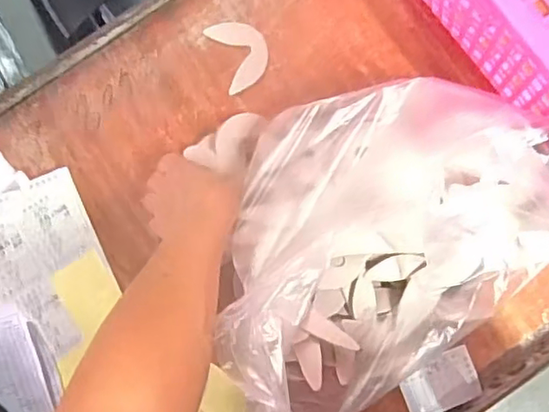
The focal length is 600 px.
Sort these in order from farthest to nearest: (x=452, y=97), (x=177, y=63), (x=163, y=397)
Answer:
(x=177, y=63) → (x=452, y=97) → (x=163, y=397)

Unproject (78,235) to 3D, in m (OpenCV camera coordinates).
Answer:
(-0.184, 0.028, 0.558)

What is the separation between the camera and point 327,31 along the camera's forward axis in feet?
1.96

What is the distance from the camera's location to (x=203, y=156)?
21.88 inches

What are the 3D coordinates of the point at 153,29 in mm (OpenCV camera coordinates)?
(-120, -173, 602)

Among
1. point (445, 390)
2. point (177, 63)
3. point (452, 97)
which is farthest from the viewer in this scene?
point (177, 63)

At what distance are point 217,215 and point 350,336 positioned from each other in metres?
0.15

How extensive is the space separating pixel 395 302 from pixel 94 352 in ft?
0.92

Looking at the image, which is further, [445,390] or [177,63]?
[177,63]

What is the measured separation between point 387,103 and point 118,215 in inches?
10.73

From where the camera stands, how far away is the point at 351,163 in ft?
1.59

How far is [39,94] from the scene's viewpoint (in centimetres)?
59.8

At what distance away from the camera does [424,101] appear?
1.578 ft

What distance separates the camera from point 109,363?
0.31 m

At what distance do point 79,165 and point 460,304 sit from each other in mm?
376

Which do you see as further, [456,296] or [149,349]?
[456,296]

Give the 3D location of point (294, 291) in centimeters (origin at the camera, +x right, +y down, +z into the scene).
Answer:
(1.2, 5.1, 35.2)

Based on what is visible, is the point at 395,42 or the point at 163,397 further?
the point at 395,42

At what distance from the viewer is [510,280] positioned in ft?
1.61

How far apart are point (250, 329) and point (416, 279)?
8.02 inches

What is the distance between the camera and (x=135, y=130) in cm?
59.0

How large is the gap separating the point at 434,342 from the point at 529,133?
17.8cm

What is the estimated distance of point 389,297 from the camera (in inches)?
20.40
